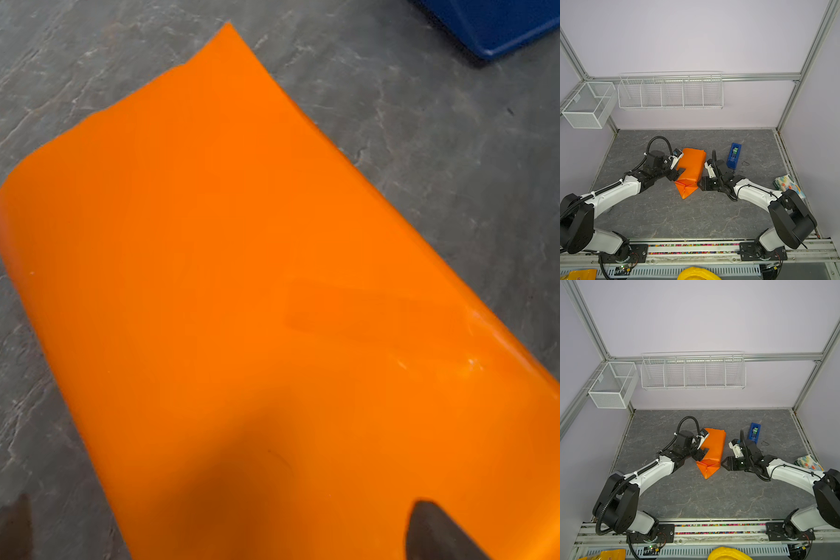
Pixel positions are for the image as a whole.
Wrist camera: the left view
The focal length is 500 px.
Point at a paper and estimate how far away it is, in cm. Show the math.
Position in the image: (255, 315)
Edges: (123, 537), (433, 251)
Apparent size = √((433 − 123)² + (537 − 251)²) = 422 px
True size ≈ 13.0 cm
Distance = focal length × true size / apparent size = 500 × 13.0 / 422 = 15.4 cm
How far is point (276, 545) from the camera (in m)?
0.139
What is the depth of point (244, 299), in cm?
17.1
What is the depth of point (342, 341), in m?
0.160
